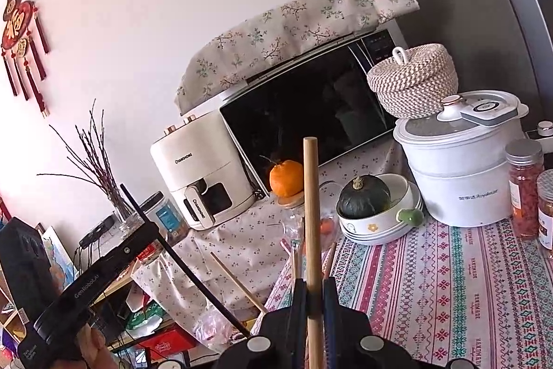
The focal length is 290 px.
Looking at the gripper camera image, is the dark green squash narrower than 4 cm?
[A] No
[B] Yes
A

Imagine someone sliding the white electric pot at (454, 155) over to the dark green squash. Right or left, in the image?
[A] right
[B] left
B

